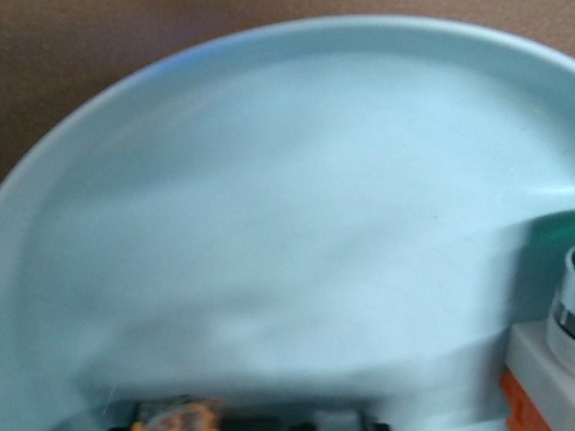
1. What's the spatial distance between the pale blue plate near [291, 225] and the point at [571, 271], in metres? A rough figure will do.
It's about 0.06 m.
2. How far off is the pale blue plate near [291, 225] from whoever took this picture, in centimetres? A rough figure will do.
Estimated at 12 cm.
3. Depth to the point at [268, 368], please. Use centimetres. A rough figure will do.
Depth: 14 cm.
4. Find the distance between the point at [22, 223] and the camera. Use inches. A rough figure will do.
The point at [22, 223] sits about 4 in away.
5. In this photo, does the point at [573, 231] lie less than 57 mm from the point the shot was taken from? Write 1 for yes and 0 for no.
0
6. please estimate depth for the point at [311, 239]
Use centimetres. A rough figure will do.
12 cm.
